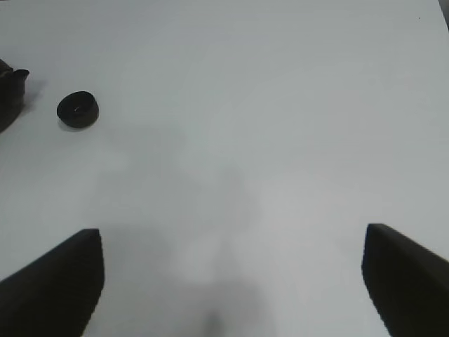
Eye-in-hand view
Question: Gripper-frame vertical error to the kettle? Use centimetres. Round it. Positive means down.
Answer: -1

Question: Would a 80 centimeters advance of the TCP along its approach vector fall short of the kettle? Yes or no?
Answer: no

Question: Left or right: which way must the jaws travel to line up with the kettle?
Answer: left

